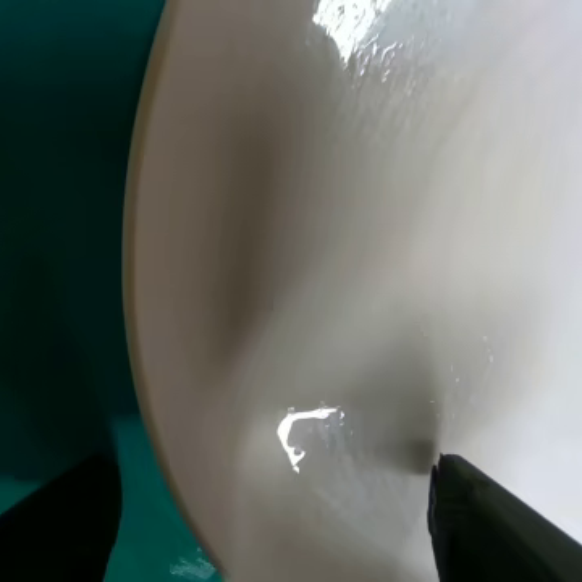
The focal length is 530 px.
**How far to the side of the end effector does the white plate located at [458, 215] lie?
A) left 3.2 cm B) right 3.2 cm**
B

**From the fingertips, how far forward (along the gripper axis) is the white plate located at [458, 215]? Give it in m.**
0.016 m

